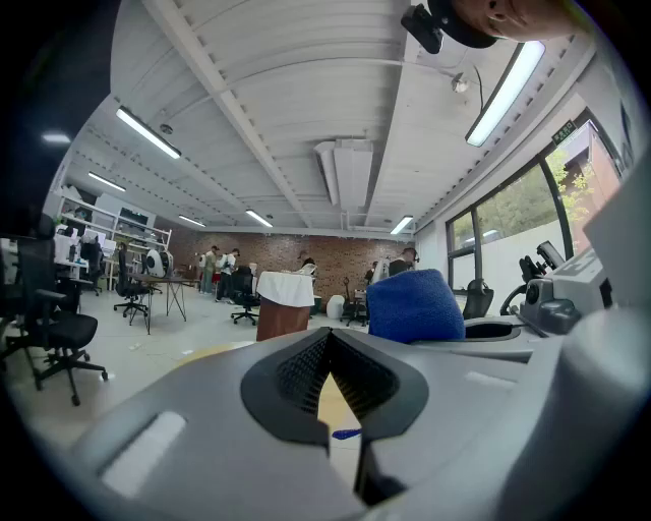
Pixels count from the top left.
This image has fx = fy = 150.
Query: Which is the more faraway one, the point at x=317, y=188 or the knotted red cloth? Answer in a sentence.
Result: I can't spot any knotted red cloth.
